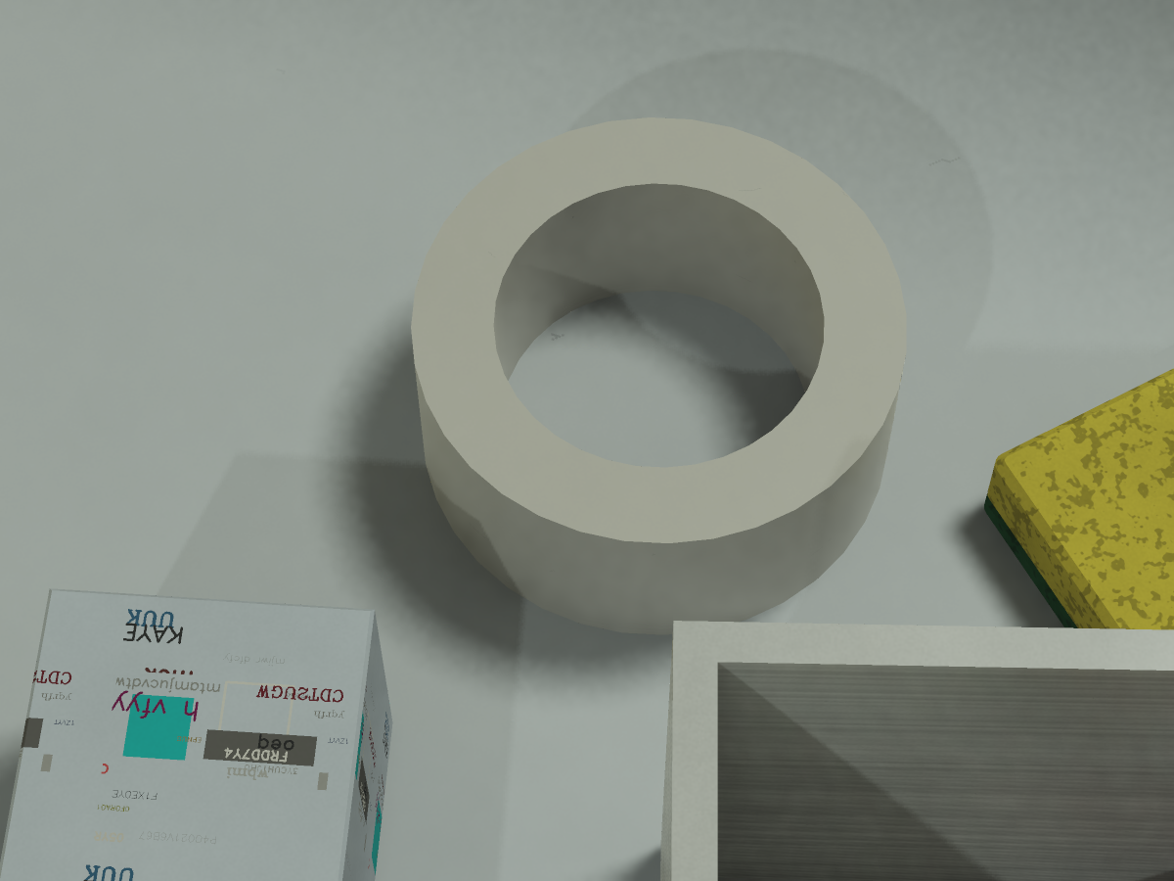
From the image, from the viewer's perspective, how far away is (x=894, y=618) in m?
0.670

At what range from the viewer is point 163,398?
2.293 ft

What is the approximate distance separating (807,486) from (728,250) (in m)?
0.081

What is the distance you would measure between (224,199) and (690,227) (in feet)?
0.410

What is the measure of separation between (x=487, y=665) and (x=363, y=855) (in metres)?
0.069

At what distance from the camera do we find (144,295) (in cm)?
71.3

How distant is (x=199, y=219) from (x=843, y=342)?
0.177 meters

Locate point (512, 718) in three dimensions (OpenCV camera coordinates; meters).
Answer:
(-0.017, 0.064, 0.658)

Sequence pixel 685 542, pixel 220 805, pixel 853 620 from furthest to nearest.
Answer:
pixel 853 620, pixel 685 542, pixel 220 805

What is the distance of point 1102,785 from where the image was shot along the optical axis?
1.913 feet

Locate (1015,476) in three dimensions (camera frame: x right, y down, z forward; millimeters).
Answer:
(100, 8, 660)

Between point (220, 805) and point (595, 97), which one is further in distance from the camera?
point (595, 97)

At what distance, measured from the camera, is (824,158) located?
73.2 cm

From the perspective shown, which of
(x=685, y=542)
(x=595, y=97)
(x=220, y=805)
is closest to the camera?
(x=220, y=805)

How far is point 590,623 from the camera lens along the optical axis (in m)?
0.668

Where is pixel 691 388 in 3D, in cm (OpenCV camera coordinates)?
(2.6, -1.3, 70.0)

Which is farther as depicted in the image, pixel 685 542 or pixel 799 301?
pixel 799 301

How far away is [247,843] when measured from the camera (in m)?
0.577

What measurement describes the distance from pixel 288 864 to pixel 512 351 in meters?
0.166

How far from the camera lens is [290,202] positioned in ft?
2.383

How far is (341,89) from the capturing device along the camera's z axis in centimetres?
74.3

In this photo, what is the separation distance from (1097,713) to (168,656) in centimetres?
19.2
